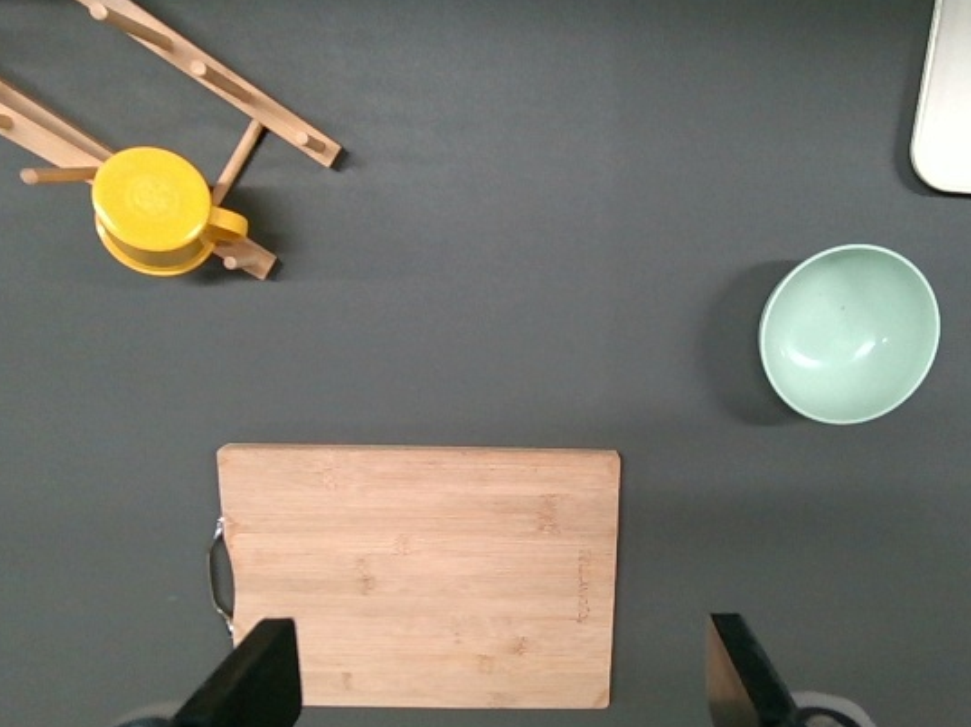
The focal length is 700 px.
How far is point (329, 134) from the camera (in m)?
0.53
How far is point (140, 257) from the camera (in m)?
0.47
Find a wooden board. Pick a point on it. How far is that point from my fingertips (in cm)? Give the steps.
Where the fingertips would meet: at (505, 661), depth ≈ 16.4 cm
Wooden board: at (445, 577), depth ≈ 59.8 cm
Forward = object depth - fingertip depth = 59.8 - 16.4 = 43.4 cm
Right of the fingertips ≈ -7.8 cm
Down from the fingertips ≈ 9.3 cm
Total distance = √(forward² + right² + down²) = √(43.4² + (-7.8)² + 9.3²) = 45.1 cm
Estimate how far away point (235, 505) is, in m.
0.58
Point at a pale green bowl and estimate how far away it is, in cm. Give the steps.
Pixel: (852, 326)
Edges: (786, 398), (916, 267)
Span in the image = √((916 - 786)² + (398 - 267)²) = 185 px
Actual span ≈ 13.4 cm
Depth = focal length × actual span / span in the image = 700 × 13.4 / 185 = 50.7 cm
